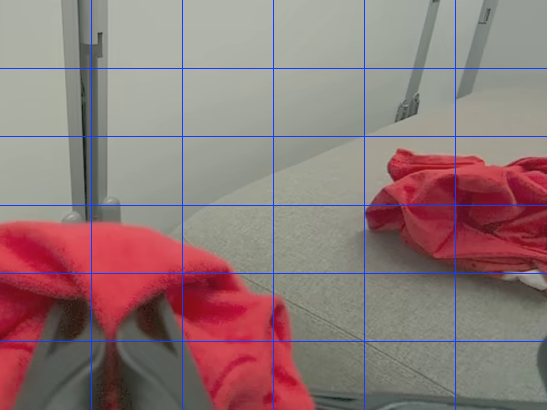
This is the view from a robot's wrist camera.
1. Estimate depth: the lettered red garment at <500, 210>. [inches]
roughly 19.9 inches
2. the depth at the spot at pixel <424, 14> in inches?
roughly 60.3 inches
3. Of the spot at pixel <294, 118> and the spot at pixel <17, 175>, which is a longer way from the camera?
the spot at pixel <294, 118>
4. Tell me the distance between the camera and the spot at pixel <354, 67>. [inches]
roughly 53.3 inches
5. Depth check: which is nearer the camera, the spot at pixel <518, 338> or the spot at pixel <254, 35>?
the spot at pixel <518, 338>
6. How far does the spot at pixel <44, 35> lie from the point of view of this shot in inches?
roughly 26.1 inches
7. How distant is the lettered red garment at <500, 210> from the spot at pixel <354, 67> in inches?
roughly 35.6 inches
